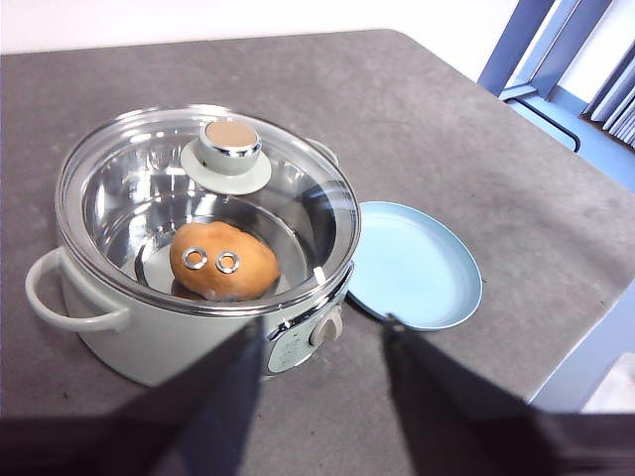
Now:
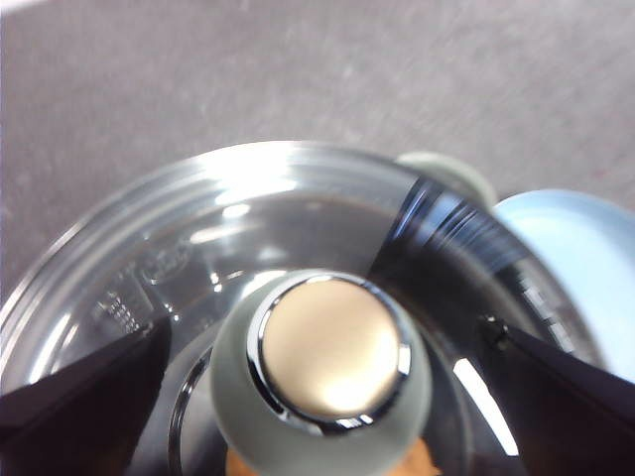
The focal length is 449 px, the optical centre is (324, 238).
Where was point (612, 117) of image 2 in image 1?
[456, 184]
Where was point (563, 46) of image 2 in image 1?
[436, 143]
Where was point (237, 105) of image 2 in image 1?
hidden
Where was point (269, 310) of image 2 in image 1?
[209, 124]
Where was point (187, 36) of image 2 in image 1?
[191, 86]
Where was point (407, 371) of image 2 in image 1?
[257, 147]
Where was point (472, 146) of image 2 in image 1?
[361, 179]
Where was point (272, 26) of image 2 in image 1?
[249, 93]
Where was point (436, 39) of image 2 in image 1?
[354, 122]
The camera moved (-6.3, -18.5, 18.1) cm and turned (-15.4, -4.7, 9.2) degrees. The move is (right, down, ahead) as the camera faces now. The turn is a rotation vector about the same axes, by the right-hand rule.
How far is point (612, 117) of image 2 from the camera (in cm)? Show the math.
Match in image 1: (456, 184)
Lens distortion: small
Corrected for the turn = (456, 184) rotated by (15.4, 4.7, -9.2) degrees = (488, 24)
Parallax in x = 488 − 612 = -124 px
Pixels from centre = 488 − 324 = 164 px
Depth = (focal length × move right − pixels from centre × move ahead) / parallax = (449 × (-6.3) − 164 × 18.1) / (-124) = (-2828.7 − 2968.4) / (-124) = -5797.1 / (-124) = 46.8 cm
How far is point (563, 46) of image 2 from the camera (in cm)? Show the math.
Match in image 1: (436, 143)
Lens distortion: small
Corrected for the turn = (436, 143) rotated by (15.4, 4.7, -9.2) degrees = (461, -21)
Parallax in x = 461 − 563 = -102 px
Pixels from centre = 461 − 324 = 137 px
Depth = (focal length × move right − pixels from centre × move ahead) / parallax = (449 × (-6.3) − 137 × 18.1) / (-102) = (-2828.7 − 2479.7) / (-102) = -5308.4 / (-102) = 52.0 cm
